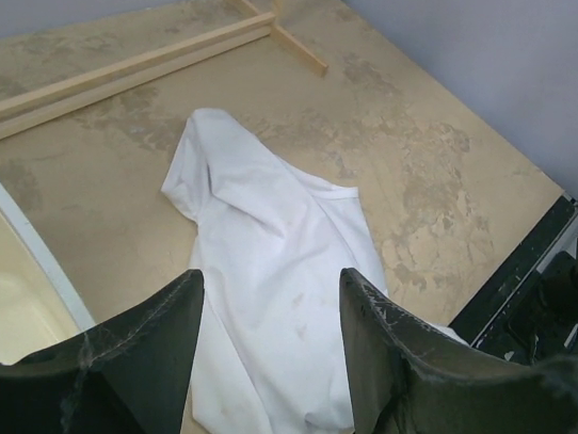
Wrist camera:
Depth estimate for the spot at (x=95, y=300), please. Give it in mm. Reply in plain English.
From the viewpoint of this photo, the spot at (x=95, y=300) is 436 mm away.
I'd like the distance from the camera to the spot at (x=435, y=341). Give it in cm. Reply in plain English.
Seen from the camera, the spot at (x=435, y=341) lies at a depth of 8.2 cm.
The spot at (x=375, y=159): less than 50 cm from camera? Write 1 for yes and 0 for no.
0
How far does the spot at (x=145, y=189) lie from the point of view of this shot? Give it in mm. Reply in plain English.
Seen from the camera, the spot at (x=145, y=189) lies at a depth of 522 mm.
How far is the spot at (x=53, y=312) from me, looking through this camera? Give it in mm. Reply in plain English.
The depth of the spot at (x=53, y=312) is 405 mm.
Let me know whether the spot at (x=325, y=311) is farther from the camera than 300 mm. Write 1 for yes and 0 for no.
1
